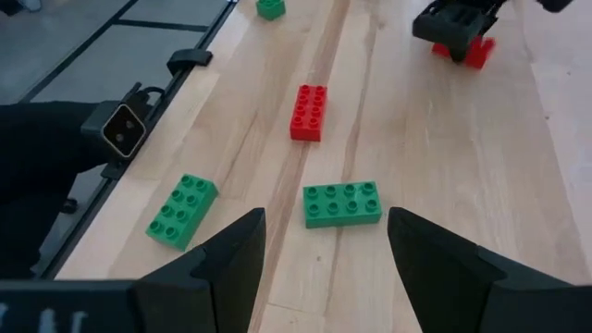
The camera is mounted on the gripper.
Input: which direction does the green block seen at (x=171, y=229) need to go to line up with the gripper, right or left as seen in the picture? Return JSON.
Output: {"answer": "right"}
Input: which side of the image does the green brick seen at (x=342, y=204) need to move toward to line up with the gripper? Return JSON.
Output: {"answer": "left"}
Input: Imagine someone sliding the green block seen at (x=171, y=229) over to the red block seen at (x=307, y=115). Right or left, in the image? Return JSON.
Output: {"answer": "right"}
